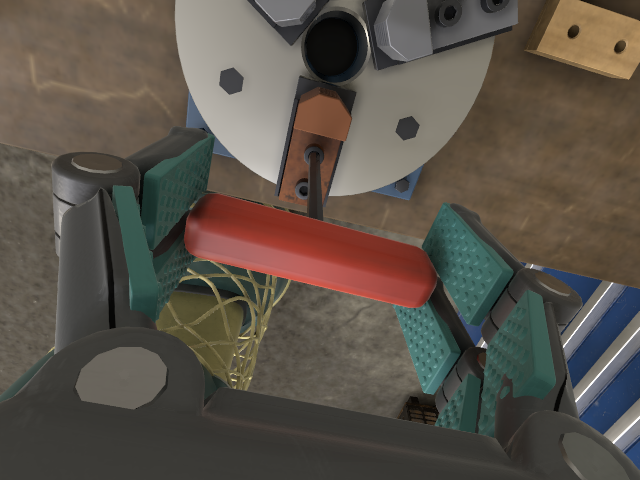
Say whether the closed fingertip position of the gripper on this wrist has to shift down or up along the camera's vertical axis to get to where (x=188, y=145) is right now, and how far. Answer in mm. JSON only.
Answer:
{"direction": "up", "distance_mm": 28}

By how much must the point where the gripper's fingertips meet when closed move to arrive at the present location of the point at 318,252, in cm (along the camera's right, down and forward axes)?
(0.1, 0.2, -1.7)

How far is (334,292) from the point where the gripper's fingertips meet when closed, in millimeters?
1313

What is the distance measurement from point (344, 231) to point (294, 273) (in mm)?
23

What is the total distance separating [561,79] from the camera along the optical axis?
1.084ft

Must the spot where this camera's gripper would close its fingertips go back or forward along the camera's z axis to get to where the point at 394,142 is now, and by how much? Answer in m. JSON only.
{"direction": "forward", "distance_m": 0.142}

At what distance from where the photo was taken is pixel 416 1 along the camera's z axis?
182 mm

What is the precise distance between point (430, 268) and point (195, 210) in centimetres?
7.8

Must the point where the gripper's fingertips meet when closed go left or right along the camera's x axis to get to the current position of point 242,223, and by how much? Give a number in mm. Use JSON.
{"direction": "left", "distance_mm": 22}

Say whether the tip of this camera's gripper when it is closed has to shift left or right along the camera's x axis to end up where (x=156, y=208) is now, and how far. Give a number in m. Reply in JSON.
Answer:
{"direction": "left", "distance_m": 0.037}

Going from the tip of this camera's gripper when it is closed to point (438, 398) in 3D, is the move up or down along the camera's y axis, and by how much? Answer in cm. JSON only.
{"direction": "down", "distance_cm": 4.9}

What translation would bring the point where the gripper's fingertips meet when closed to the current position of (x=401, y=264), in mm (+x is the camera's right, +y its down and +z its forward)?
(28, 7, -12)

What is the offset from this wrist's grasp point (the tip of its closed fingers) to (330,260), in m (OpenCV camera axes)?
(0.005, 0.005, -0.016)

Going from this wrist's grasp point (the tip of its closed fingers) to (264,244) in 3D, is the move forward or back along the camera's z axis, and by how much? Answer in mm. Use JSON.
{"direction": "back", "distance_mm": 19}

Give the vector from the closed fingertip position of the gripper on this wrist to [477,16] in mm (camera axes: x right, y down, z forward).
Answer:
(92, -129, 77)

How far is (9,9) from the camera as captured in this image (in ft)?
0.98

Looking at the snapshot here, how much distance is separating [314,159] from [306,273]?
0.12 metres

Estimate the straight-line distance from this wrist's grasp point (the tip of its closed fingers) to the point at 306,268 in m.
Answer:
0.02

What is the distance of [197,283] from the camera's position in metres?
1.13

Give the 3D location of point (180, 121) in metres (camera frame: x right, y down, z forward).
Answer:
(-0.133, -0.113, 0.344)
